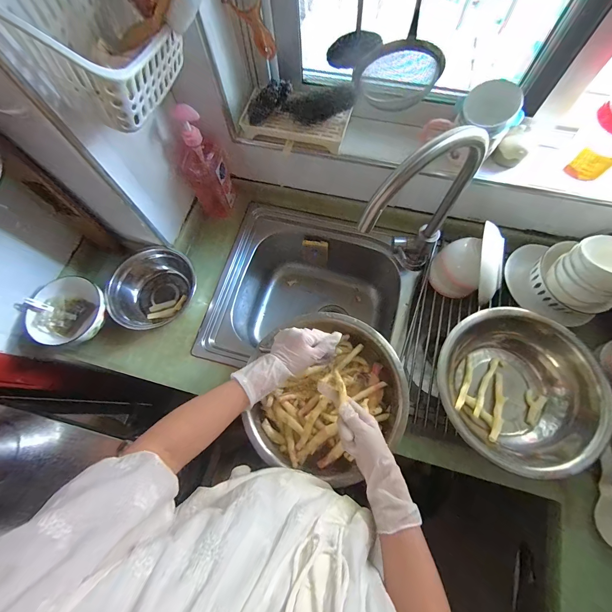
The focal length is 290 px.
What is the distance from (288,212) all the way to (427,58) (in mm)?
421

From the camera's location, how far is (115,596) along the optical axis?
19.0cm

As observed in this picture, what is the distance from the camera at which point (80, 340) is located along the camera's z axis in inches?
24.58

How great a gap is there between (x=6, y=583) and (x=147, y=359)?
51.9 centimetres

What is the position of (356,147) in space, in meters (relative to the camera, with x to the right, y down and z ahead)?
(0.157, -0.489, 0.904)

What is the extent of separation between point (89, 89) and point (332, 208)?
1.705ft

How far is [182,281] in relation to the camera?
72.3 centimetres

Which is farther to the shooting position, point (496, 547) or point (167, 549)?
point (496, 547)

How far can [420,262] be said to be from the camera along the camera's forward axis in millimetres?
716

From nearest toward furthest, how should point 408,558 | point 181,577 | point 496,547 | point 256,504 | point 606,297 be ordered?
point 181,577 < point 256,504 < point 408,558 < point 606,297 < point 496,547

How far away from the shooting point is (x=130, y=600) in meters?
0.191

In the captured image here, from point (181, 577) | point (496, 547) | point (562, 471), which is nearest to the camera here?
point (181, 577)

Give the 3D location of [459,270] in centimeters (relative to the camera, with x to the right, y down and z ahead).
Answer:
(33.0, -7.6, 63.1)

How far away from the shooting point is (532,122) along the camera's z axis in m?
0.551

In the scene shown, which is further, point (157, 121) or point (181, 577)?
point (157, 121)

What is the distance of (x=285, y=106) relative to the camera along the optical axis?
59.4 centimetres

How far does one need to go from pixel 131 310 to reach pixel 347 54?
665 millimetres

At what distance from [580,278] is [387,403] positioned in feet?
1.409

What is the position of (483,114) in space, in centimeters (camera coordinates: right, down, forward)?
(30.1, -32.5, 49.9)

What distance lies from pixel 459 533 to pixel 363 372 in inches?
18.76

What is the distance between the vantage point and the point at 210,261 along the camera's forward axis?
75.1cm

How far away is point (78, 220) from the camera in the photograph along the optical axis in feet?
2.307

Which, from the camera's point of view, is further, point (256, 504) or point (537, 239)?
point (537, 239)
